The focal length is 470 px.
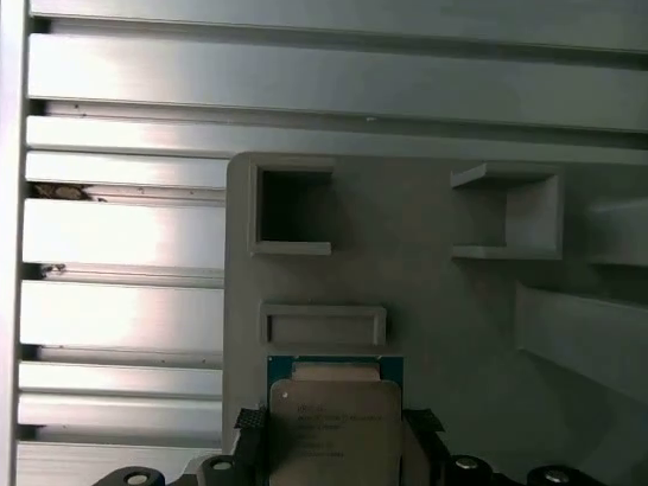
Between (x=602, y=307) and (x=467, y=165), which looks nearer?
(x=602, y=307)

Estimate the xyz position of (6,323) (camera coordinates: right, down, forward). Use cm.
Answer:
(-15.2, 3.8, 21.7)

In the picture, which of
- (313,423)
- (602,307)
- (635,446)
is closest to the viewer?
(313,423)

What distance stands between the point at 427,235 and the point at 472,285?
0.107ft

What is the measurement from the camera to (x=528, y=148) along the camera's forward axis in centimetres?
23.5

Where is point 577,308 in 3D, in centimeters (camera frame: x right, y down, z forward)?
(9.8, 2.6, 18.4)

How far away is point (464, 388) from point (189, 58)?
0.206 m

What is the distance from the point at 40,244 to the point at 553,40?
0.883 ft

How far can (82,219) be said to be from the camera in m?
0.220

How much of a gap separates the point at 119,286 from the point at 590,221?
23.0 centimetres

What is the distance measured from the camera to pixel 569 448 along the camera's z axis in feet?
0.762

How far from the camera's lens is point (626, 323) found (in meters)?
0.155

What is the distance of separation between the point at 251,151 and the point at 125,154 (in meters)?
0.061

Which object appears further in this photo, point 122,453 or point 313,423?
point 122,453

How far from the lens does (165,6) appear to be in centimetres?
22.1

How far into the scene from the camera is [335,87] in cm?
22.7

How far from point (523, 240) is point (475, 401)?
3.20 inches

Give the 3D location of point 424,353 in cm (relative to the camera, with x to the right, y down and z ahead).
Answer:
(4.8, 5.3, 22.6)

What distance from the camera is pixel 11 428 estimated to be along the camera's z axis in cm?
21.8

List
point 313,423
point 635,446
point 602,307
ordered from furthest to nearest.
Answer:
point 635,446
point 602,307
point 313,423

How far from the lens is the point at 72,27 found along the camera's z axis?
0.220 meters

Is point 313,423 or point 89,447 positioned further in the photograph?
point 89,447

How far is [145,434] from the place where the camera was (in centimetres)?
22.5
